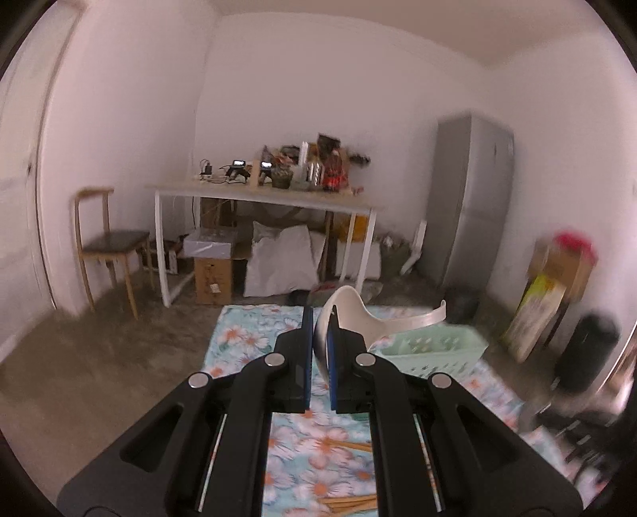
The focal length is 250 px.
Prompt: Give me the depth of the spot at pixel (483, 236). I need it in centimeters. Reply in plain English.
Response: The depth of the spot at pixel (483, 236) is 188.7 cm.

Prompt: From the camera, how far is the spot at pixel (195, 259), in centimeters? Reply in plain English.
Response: From the viewpoint of this photo, the spot at pixel (195, 259) is 129.4 cm away.

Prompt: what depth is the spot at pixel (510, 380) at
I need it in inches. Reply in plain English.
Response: The spot at pixel (510, 380) is at a depth of 36.3 in.

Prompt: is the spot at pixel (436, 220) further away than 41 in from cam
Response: Yes

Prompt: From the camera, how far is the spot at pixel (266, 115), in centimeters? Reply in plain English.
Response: Looking through the camera, the spot at pixel (266, 115) is about 207.6 cm away.

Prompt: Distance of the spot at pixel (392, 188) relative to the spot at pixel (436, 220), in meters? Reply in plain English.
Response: Going straight from the spot at pixel (436, 220) to the spot at pixel (392, 188) covers 0.540 m.

